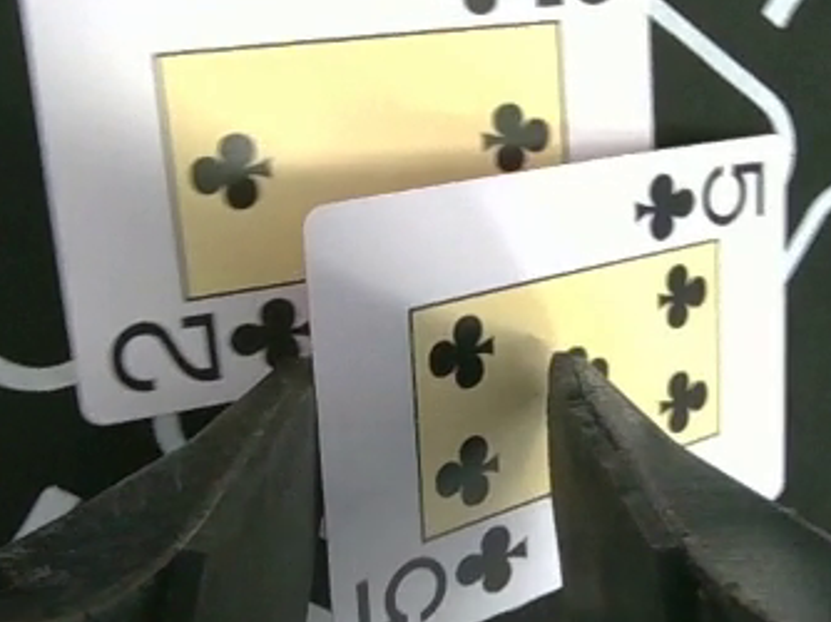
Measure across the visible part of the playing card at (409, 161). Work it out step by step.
Real size ≈ 8.4 cm
Edge pixels: (49, 179), (632, 150)
Size in the image = √((632 - 49)² + (179 - 150)²) = 584 px
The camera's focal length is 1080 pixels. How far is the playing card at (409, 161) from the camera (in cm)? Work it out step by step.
Depth = focal length × real size / size in the image = 1080 × 8.4 / 584 = 15.5 cm
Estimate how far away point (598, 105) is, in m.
0.162
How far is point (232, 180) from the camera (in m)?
0.144
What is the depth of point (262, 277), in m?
0.147
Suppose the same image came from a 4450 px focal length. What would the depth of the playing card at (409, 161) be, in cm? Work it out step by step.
Depth = focal length × real size / size in the image = 4450 × 8.4 / 584 = 64.0 cm
